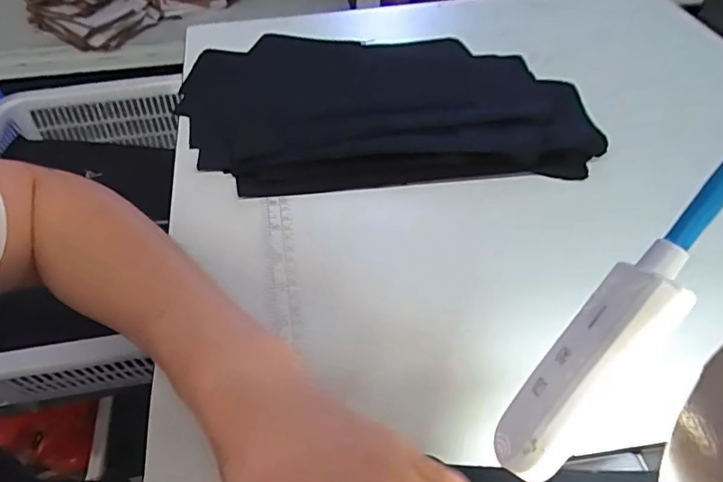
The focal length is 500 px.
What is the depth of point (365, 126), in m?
0.43
